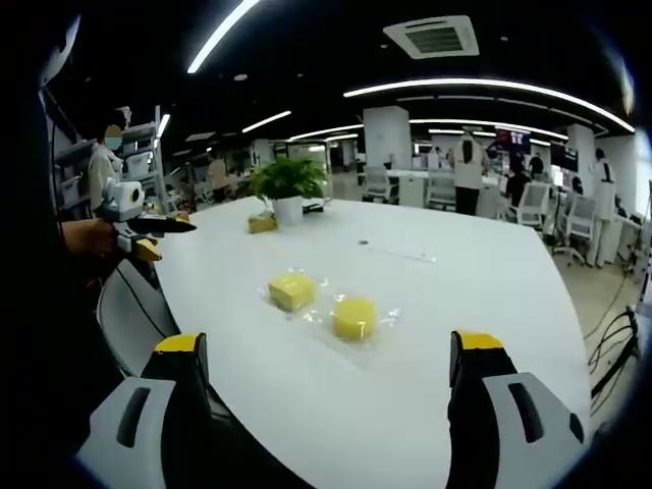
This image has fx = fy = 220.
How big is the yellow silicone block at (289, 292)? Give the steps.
Actual size ≈ 9.7 cm
Endpoints: (269, 292), (314, 292)
Size in the image = 314 - 269 = 45 px
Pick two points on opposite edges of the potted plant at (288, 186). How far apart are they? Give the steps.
Actual size ≈ 27.3 cm
Endpoints: (271, 200), (318, 163)
Size in the image = √((318 - 271)² + (200 - 163)²) = 60 px
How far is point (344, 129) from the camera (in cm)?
548.3
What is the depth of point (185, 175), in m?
4.947
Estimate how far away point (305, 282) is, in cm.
45.0
